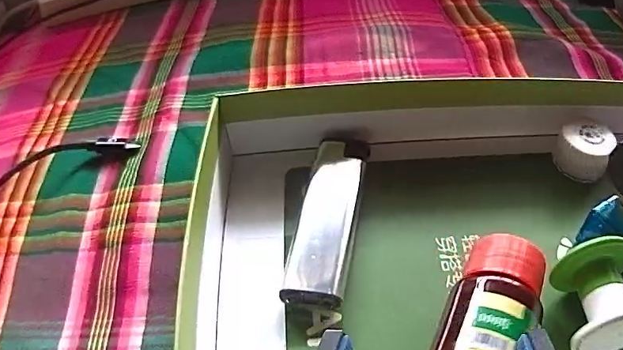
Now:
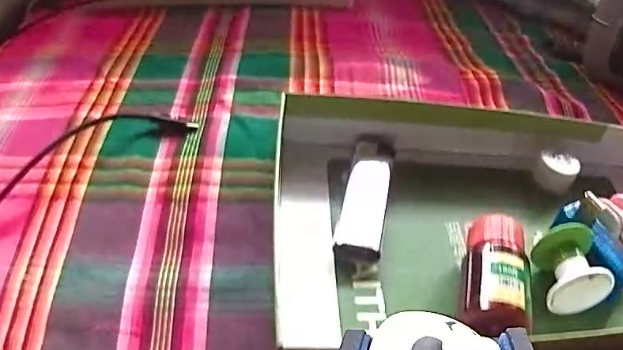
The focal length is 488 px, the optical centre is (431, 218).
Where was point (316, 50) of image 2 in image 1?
[286, 31]
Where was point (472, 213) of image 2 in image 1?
[472, 223]
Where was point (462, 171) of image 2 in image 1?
[461, 163]
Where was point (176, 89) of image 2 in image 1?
[123, 104]
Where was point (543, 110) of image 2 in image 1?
[569, 69]
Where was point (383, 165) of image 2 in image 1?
[351, 171]
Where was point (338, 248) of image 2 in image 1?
[287, 295]
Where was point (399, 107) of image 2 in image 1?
[375, 91]
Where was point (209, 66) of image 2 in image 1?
[162, 70]
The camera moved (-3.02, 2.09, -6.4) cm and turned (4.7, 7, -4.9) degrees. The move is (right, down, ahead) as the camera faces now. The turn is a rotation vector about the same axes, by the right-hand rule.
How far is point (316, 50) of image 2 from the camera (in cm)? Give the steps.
In image 1: (286, 31)
Lens distortion: too large to triangulate
Depth by eye: about 34.2 cm
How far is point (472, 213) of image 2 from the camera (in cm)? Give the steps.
In image 1: (472, 223)
Lens distortion: small
With the camera's turn undone = (472, 223) rotated by (-4.7, -7, 4.9) degrees = (410, 264)
Shift in x = 410 - 472 = -62 px
Pixels from centre = 410 - 431 = -21 px
Depth = (focal length * move right - pixels from centre * move ahead) / shift = (488 * (-3.02) - (-21) * (-6.4)) / (-62) = (-1473.76 - 134.4) / (-62) = -1608.16 / (-62) = 25.9 cm
